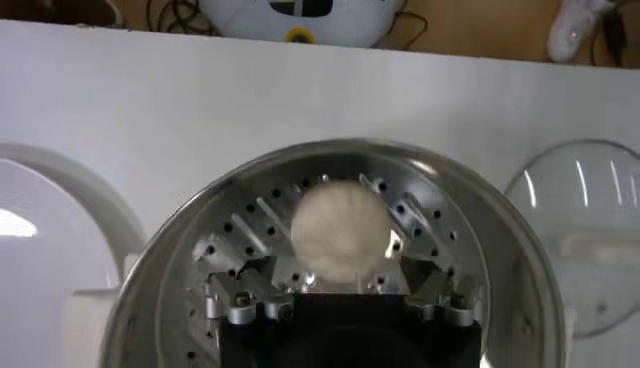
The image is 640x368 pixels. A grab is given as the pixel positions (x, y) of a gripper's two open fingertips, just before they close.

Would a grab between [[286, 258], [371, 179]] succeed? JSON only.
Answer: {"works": false, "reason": "blocked"}

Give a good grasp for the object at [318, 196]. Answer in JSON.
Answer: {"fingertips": [[307, 183], [353, 286]]}

